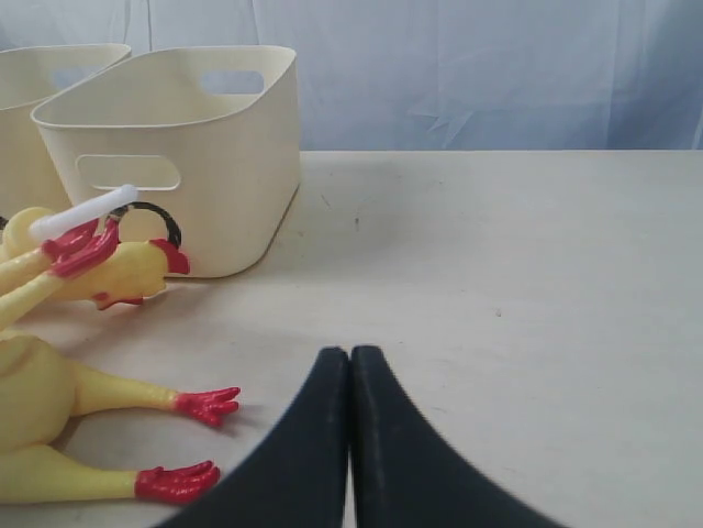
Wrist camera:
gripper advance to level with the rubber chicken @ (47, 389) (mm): 160
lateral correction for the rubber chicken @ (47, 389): left
